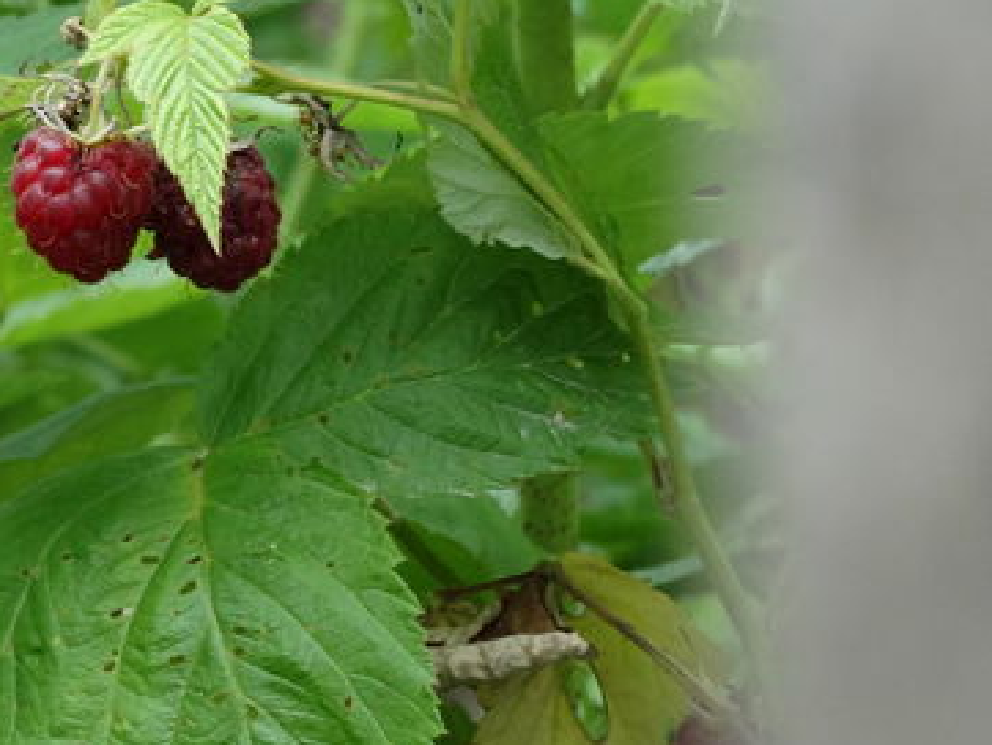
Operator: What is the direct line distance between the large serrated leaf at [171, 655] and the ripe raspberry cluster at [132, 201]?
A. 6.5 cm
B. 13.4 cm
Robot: A
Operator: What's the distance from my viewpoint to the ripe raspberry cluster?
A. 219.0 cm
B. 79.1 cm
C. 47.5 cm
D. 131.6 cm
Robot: C
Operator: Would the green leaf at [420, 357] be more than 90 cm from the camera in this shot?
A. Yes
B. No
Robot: B
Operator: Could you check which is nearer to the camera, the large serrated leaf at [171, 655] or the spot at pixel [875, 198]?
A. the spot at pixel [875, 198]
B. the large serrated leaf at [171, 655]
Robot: A
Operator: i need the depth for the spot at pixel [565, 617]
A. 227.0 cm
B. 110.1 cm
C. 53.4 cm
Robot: C
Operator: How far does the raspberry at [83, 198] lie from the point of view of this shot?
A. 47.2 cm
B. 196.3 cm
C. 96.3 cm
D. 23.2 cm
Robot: A
